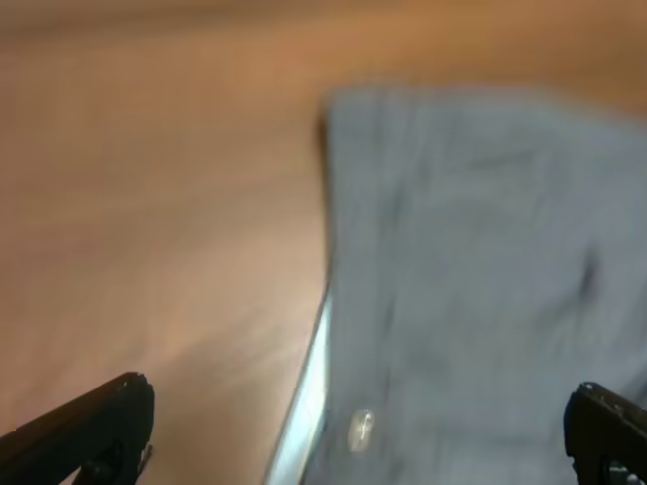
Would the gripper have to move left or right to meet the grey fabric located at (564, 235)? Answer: right
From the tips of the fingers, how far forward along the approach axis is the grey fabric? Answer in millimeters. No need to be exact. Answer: 271
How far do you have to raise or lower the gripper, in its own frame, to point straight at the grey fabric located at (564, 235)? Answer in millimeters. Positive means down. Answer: 87
